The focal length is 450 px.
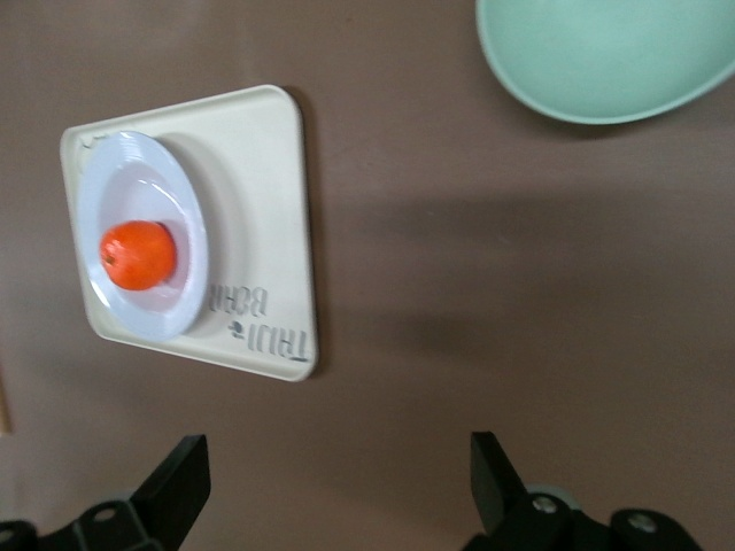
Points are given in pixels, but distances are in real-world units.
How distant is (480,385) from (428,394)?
1.79 inches

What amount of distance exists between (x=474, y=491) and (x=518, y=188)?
0.686ft

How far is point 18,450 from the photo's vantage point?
848mm

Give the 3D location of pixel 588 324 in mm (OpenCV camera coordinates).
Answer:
(143, 31, 289)

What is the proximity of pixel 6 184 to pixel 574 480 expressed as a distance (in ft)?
2.761

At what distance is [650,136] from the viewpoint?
0.253 m

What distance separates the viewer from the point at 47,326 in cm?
69.2

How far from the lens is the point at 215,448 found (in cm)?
52.2

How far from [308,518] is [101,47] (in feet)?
1.854

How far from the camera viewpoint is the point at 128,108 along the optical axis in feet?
1.618

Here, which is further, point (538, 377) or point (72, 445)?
point (72, 445)

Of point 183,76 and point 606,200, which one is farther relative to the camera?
point 183,76

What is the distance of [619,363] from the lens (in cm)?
28.4

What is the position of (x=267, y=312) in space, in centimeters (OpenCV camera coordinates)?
(-10.1, 3.5, 43.5)

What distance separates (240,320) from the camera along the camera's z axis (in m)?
0.458

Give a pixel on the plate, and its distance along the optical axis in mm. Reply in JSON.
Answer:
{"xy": [178, 207], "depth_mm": 470}

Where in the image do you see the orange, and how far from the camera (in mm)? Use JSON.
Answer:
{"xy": [138, 255], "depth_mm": 448}

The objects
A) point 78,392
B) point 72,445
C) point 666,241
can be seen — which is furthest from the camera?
point 72,445

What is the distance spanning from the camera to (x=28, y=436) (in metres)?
0.811
